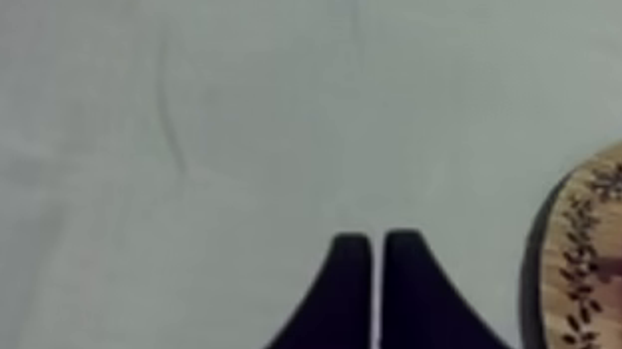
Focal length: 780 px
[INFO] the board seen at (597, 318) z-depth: 13 inches
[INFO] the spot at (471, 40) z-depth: 19 inches
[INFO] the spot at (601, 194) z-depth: 16 inches
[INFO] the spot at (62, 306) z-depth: 12 inches
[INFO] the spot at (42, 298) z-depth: 12 inches
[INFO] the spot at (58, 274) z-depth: 12 inches
